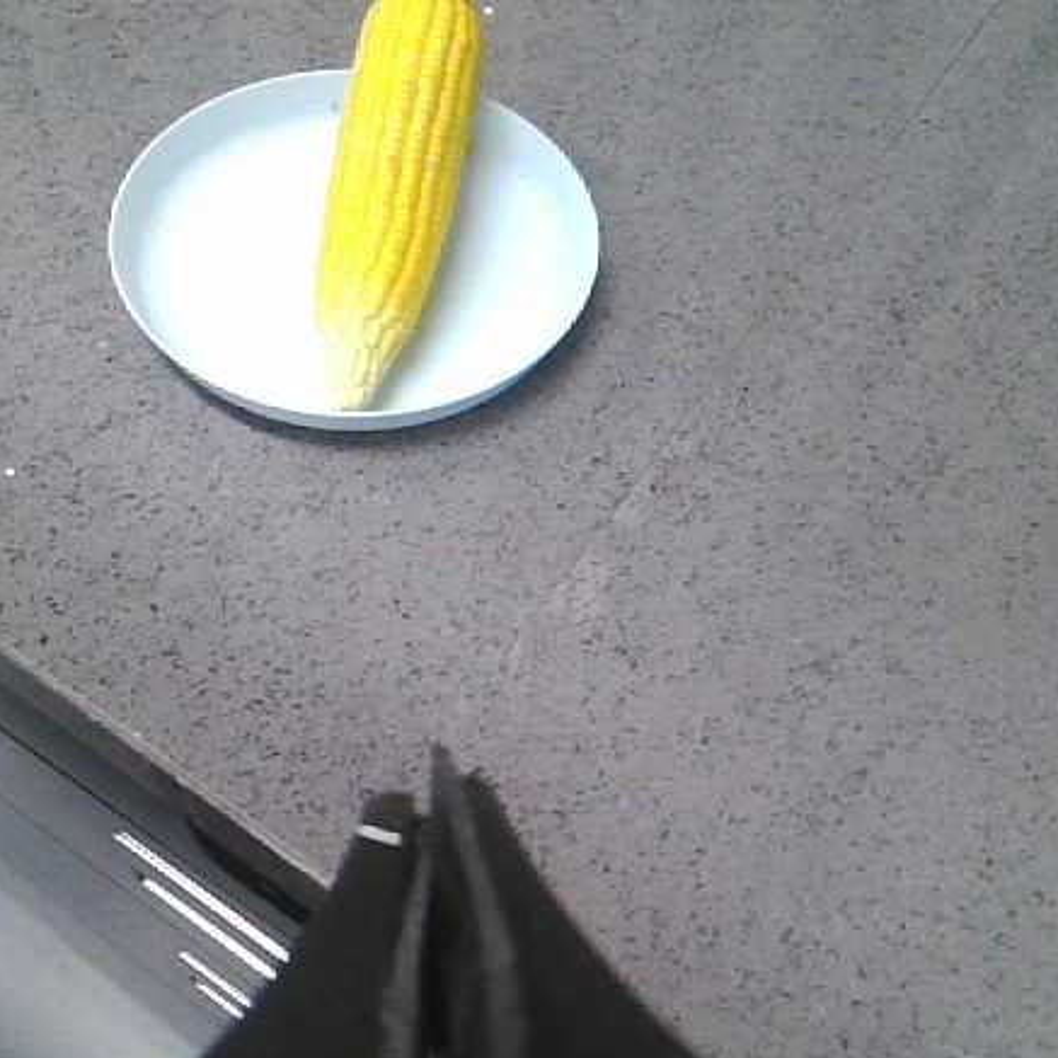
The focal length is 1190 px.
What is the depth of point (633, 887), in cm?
34.3
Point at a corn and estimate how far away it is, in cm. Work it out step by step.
Position in the image: (403, 144)
Edges: (330, 191), (452, 213)
Span in pixels = sqrt((452 - 330)^2 + (213 - 191)^2) = 124 px
Physical span: about 4.5 cm
Distance from the camera = focal length * physical span / span in pixels = 1190 * 4.5 / 124 = 43.2 cm
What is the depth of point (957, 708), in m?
0.38
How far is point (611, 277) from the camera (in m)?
0.47
